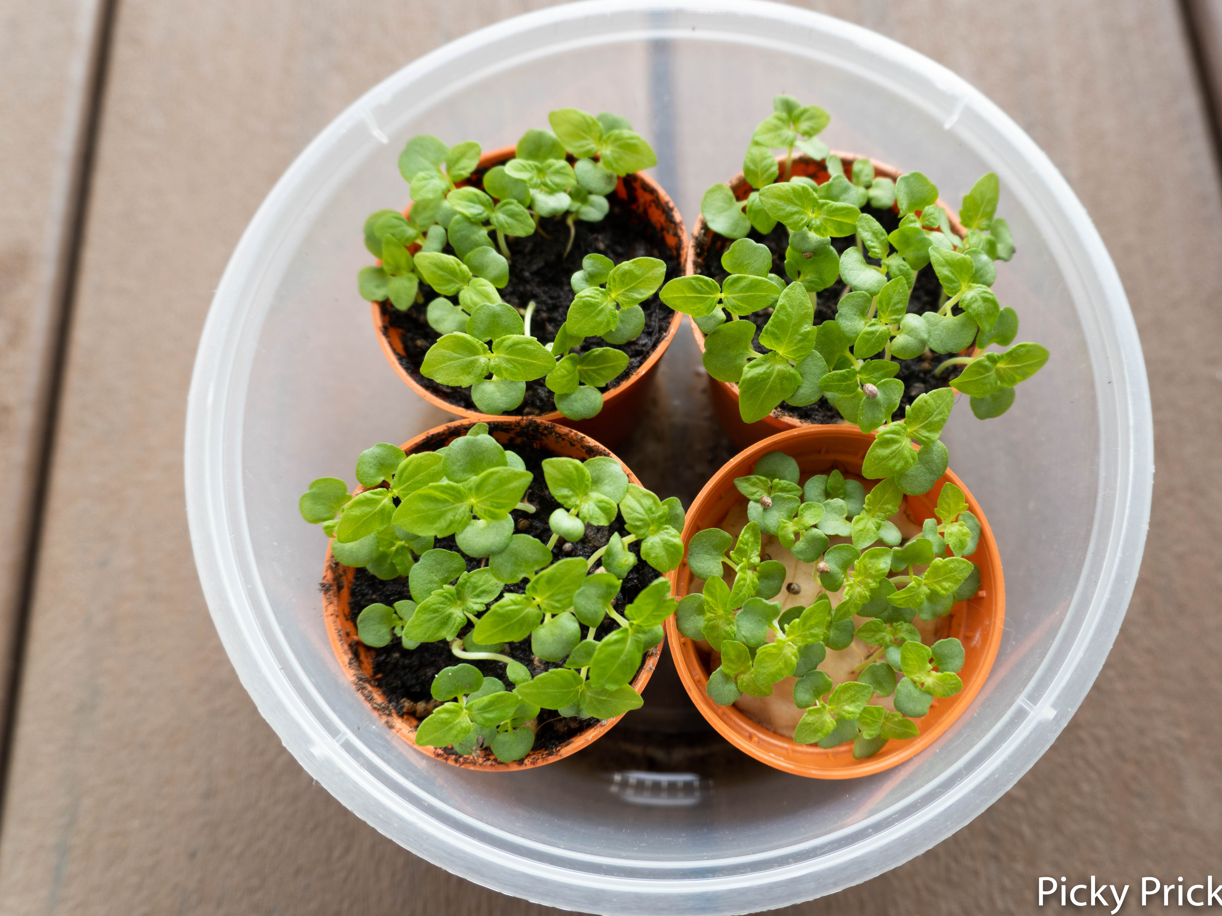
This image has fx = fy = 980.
How much more distant from the viewpoint is the orange plastic pot at (x=963, y=617) than the clump of seedlings at (x=506, y=583)? Use cm. Leave out the unit.
3
Work out how far the orange plastic pot at (x=963, y=617) is from the surface at (x=1185, y=142). Use cm. Leave out the unit.
13
Next, the distance between the clump of seedlings at (x=506, y=583) and the surface at (x=301, y=542). Use cm. Leave out the unit.
5
Where along the depth axis is the surface at (x=341, y=178), counting from the camera? Use cm. Leave out the unit.
19
